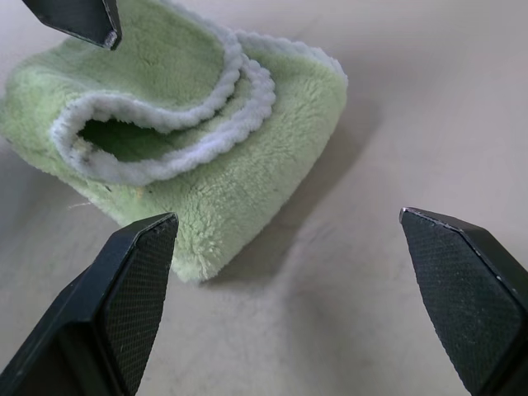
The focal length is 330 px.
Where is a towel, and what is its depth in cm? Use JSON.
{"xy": [202, 121], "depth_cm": 14.2}
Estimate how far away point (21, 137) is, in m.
0.135
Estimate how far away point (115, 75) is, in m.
0.151
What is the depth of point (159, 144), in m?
0.135
